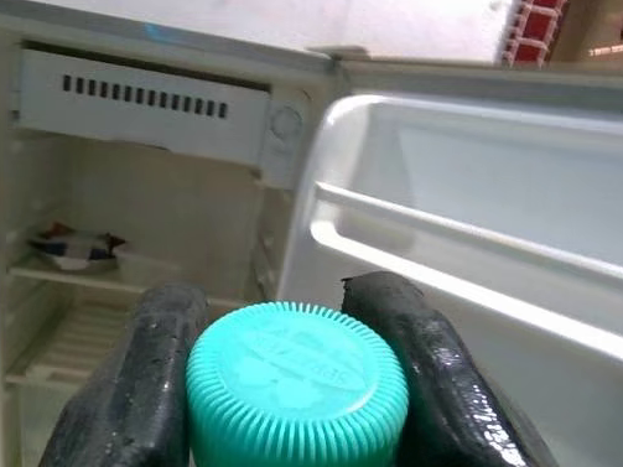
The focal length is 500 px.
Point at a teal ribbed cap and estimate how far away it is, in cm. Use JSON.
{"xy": [297, 389], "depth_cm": 6.5}
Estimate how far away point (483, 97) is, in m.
0.410
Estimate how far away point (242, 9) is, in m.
0.914
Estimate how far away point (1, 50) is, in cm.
61.3
